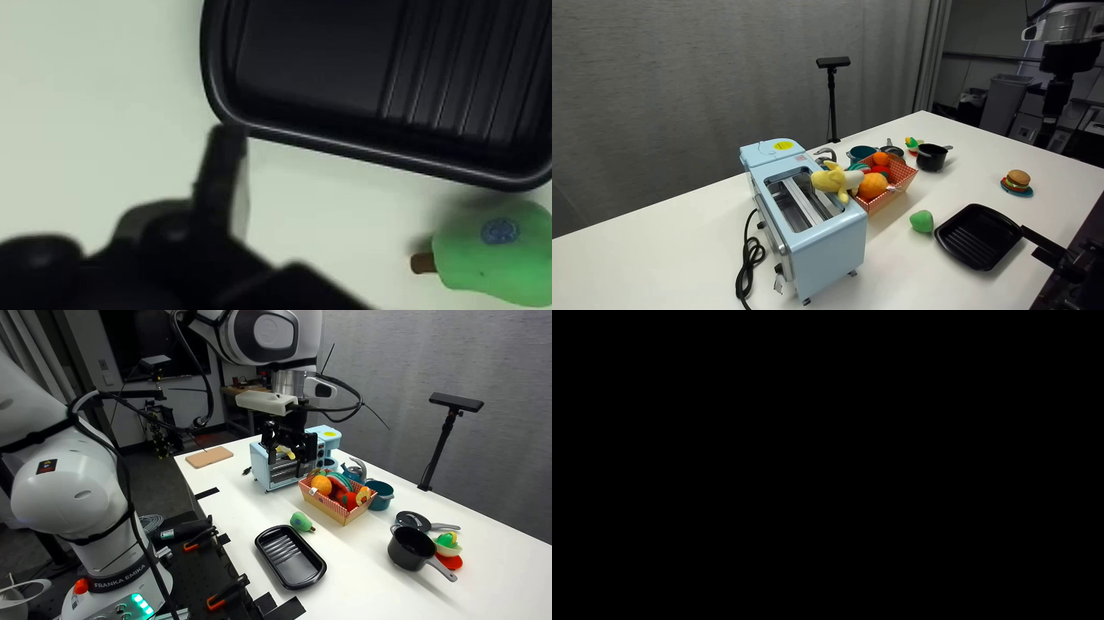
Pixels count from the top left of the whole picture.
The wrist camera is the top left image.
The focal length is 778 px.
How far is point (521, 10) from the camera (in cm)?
51.9
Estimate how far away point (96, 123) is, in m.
0.542
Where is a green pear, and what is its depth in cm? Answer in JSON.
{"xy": [507, 261], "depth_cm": 48.9}
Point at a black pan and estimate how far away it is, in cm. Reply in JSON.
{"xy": [322, 17], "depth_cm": 52.5}
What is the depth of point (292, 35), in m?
0.528
